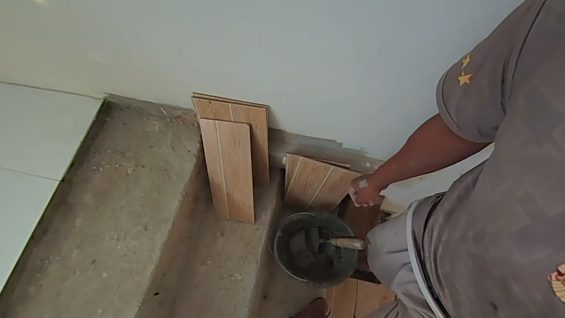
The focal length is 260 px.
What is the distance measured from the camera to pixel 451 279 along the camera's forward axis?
37.8cm

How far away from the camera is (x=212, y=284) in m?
0.878

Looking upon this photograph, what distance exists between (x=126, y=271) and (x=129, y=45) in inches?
23.31

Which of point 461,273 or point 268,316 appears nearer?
point 461,273

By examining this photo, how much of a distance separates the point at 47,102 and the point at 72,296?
2.061 ft

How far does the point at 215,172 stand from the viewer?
33.46 inches

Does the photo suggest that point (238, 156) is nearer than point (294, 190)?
Yes

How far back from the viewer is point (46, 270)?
720mm

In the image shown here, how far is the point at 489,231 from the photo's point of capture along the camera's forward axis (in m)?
0.290

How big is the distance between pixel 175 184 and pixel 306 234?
52.3cm

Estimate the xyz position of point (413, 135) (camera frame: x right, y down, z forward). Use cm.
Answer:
(26.6, -4.7, 52.2)

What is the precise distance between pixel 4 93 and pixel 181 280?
88.3 centimetres

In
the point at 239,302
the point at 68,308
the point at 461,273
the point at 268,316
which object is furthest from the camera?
the point at 268,316

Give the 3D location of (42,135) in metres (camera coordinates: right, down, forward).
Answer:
(-0.819, -0.080, 0.882)

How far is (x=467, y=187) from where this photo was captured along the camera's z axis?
1.294 ft

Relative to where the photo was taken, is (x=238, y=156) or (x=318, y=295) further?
(x=318, y=295)

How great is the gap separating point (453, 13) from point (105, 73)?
32.29 inches

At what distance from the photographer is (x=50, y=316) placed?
2.233ft

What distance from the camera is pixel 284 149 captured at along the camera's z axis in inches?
34.14

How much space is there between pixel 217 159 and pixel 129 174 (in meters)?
0.280

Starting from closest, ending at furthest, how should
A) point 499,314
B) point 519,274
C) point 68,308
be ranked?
point 519,274
point 499,314
point 68,308

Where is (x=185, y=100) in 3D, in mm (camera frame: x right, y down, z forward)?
(-289, -173, 769)

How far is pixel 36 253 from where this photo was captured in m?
0.728
